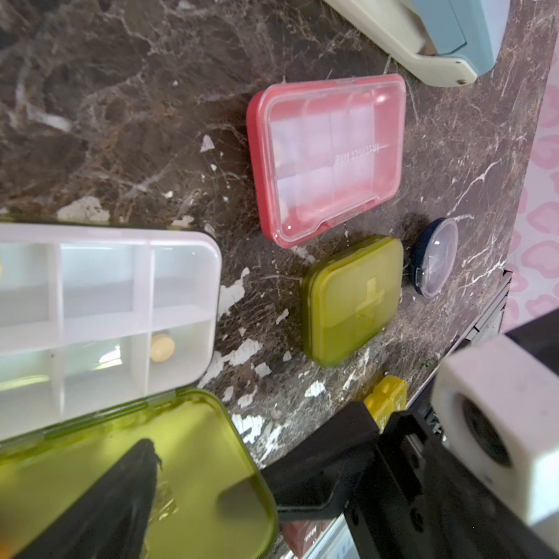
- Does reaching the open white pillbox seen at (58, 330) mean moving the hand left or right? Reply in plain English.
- The lateral correction needed for the open white pillbox seen at (58, 330) is to the left.
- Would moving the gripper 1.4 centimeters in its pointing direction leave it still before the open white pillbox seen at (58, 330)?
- yes
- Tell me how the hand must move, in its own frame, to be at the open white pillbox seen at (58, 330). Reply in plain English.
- The hand-frame displacement from the fingertips to the open white pillbox seen at (58, 330) is 8.2 centimeters left, 2.2 centimeters up and 3.0 centimeters forward.
